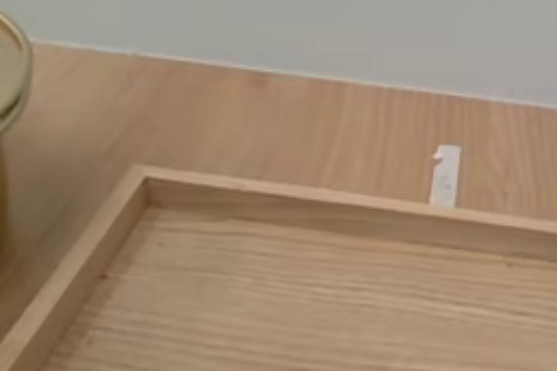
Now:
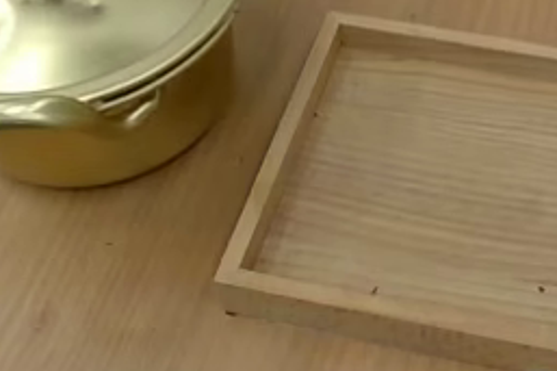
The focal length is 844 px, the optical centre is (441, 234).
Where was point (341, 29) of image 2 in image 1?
[147, 182]
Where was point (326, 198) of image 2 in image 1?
[104, 370]
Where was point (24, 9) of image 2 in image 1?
out of view
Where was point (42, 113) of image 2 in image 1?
out of view
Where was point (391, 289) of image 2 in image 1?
out of view
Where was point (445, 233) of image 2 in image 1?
out of view
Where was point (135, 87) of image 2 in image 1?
out of view
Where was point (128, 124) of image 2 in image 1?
out of view
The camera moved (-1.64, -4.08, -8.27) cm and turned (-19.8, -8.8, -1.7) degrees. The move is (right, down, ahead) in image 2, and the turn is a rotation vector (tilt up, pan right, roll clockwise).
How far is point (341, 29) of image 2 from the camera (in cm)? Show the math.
Match in image 1: (147, 182)
Lens distortion: small
With the camera's turn undone = (147, 182) rotated by (19.8, 8.8, 1.7) degrees = (275, -129)
Shift in y = -129 - 29 = -158 px
Pixels from centre = -129 - 234 = -363 px
Depth = (focal length × move down - pixels from centre × move ahead) / shift = (844 × (-4.08) - (-363) × (-8.27)) / (-158) = (-3443.52 - 3002.01) / (-158) = -6445.53 / (-158) = 40.8 cm
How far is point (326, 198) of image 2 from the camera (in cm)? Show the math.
Match in image 1: (104, 370)
Lens distortion: small
With the camera's turn undone = (104, 370) rotated by (19.8, 8.8, 1.7) degrees = (247, 67)
Shift in y = 67 - 198 = -131 px
Pixels from centre = 67 - 234 = -167 px
Depth = (focal length × move down - pixels from centre × move ahead) / shift = (844 × (-4.08) - (-167) × (-8.27)) / (-131) = (-3443.52 - 1381.09) / (-131) = -4824.61 / (-131) = 36.8 cm
